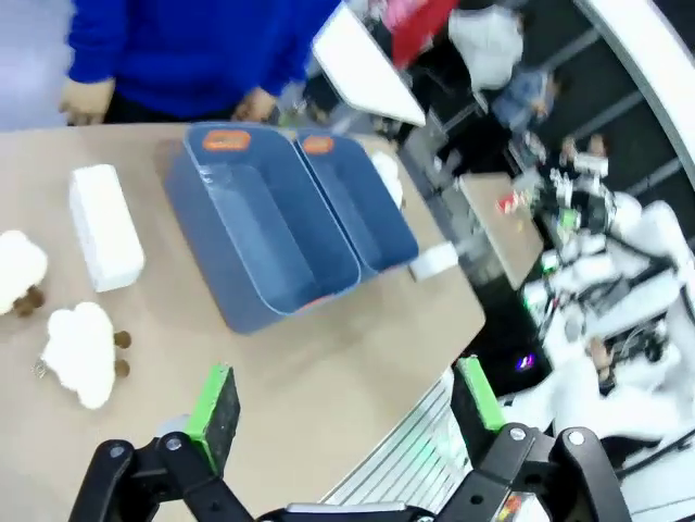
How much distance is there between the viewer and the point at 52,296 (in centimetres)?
33.9

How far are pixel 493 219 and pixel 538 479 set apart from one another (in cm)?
197.3

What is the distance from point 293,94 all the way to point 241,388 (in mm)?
2420

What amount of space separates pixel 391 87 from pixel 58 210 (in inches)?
55.10

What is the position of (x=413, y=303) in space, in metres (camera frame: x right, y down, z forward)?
(0.140, 0.078, 0.820)

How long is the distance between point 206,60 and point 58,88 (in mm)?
1269

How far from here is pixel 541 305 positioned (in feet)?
5.916

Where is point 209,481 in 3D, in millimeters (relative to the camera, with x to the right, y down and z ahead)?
(-34, 52, 82)

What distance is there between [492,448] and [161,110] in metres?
0.780

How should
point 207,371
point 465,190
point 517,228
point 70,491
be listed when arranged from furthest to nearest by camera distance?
point 517,228 > point 465,190 > point 207,371 > point 70,491

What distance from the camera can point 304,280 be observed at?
617 mm

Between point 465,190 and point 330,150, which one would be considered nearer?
point 330,150

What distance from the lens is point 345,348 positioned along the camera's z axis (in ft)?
2.051

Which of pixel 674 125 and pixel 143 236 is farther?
pixel 674 125

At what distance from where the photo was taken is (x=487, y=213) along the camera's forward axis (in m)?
1.867

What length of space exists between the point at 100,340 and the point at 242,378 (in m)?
0.190

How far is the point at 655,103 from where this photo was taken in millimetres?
2804

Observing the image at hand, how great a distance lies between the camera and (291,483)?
44.5cm

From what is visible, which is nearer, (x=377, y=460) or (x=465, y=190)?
(x=377, y=460)

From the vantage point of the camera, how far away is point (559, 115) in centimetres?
348.0

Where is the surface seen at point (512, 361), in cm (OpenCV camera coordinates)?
(115.6, 66.2, 254.2)

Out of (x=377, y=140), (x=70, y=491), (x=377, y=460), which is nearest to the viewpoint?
(x=70, y=491)

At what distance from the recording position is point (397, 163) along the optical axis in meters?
1.119
